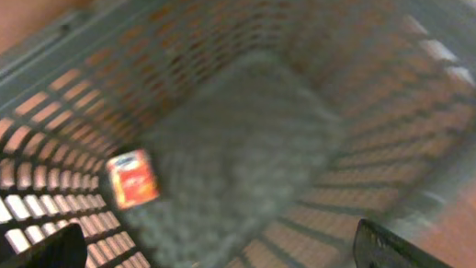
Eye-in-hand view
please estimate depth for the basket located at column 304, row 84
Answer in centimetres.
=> 48.0
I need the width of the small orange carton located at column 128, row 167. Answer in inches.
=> 2.3
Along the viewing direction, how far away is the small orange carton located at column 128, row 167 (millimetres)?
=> 429
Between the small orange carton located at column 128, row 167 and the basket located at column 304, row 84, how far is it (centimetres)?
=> 30.0
